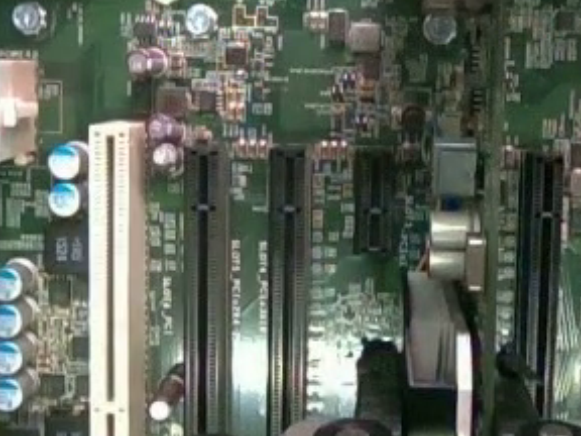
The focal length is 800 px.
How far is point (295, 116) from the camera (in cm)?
19.5
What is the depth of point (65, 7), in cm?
19.2
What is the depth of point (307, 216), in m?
0.196
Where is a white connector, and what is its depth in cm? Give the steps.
Position in the image: (115, 142)
Edges: (89, 300), (146, 300)
Size in the image = 146 − 89 = 57 px
Actual size ≈ 1.3 cm
Depth = focal length × actual size ÷ size in the image = 800 × 1.3 ÷ 57 = 18.2 cm
